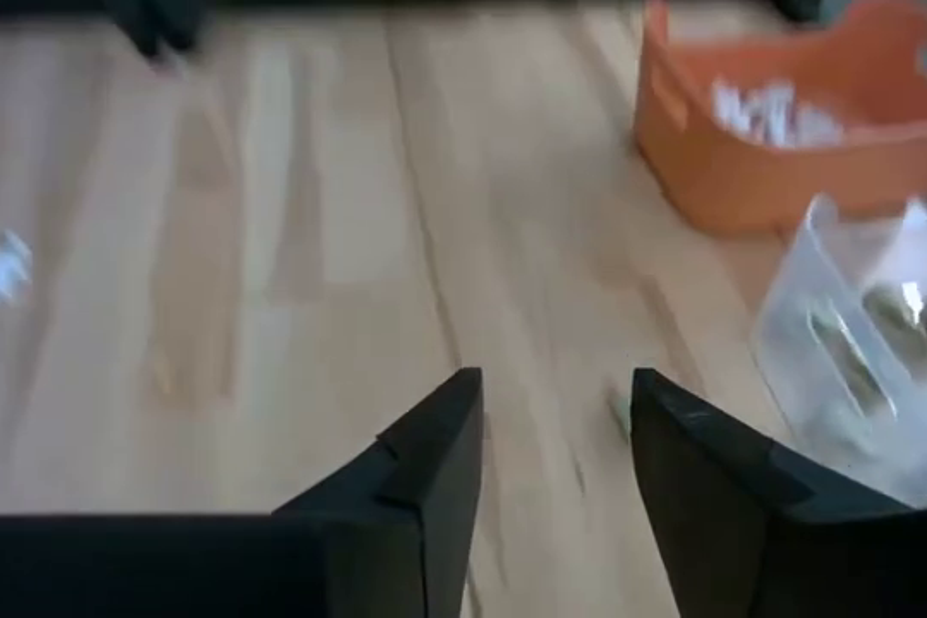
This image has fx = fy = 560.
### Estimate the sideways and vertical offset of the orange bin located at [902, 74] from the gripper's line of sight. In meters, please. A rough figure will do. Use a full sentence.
Lining up the fingers on the orange bin located at [902, 74] means moving them 0.25 m to the right and 0.07 m up.

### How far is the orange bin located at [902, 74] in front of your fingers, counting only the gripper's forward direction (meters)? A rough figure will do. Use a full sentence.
Counting only the direction the gripper points, the orange bin located at [902, 74] is ahead of the jaw tips by 0.31 m.

